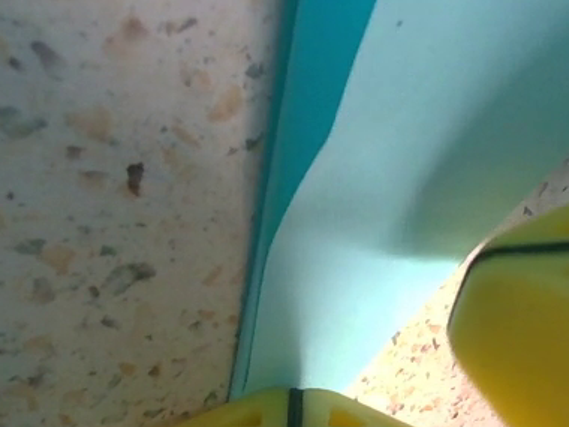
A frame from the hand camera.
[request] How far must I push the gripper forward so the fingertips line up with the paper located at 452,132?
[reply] 1.2 centimetres
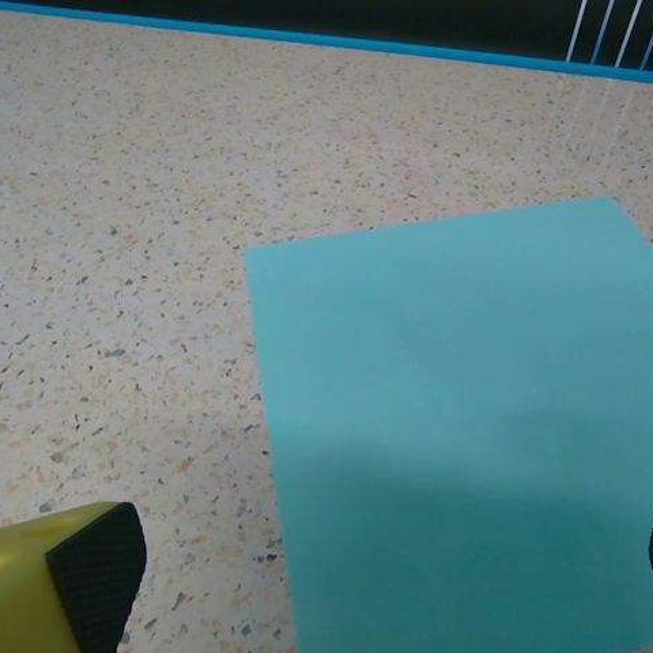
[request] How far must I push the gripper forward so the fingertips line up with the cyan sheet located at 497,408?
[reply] 9.7 centimetres
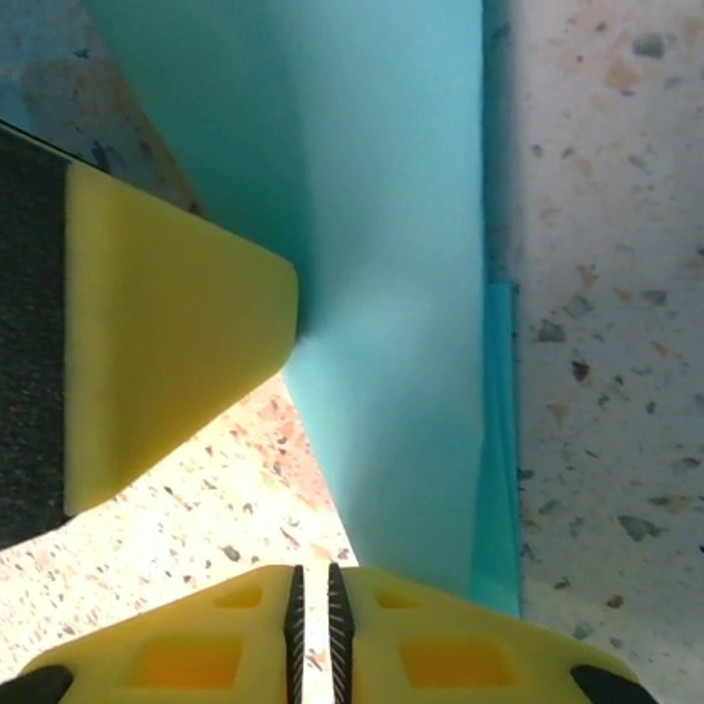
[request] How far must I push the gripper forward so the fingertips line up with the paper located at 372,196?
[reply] 1.8 centimetres
